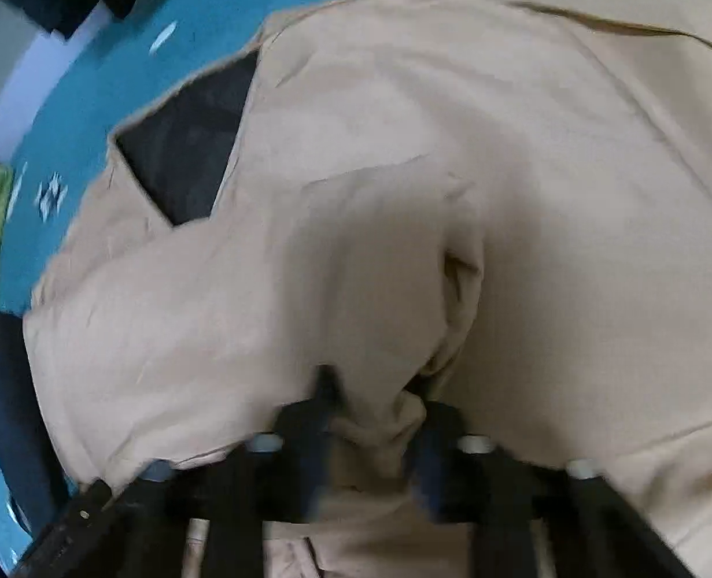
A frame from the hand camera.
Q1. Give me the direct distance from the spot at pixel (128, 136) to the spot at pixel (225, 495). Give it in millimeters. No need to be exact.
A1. 273

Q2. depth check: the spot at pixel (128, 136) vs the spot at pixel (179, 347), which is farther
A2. spot at pixel (128, 136)

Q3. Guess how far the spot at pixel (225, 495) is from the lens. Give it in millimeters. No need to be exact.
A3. 61

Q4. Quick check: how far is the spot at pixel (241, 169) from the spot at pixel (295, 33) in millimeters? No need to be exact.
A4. 109

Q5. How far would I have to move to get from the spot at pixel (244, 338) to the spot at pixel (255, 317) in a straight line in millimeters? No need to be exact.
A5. 11

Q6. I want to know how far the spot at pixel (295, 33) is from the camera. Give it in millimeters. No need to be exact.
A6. 190

